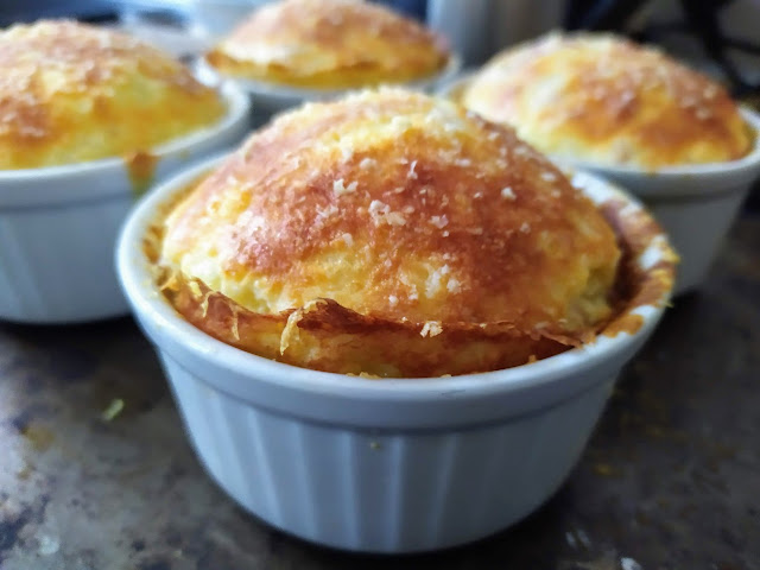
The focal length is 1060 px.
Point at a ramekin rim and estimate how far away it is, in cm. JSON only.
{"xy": [335, 380], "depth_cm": 16.9}
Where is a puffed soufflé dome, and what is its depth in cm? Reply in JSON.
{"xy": [388, 245], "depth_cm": 18.5}
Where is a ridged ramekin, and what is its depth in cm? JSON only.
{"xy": [382, 424], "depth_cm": 17.2}
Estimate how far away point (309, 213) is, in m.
0.189
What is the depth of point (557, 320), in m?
0.187
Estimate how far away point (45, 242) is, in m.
0.243
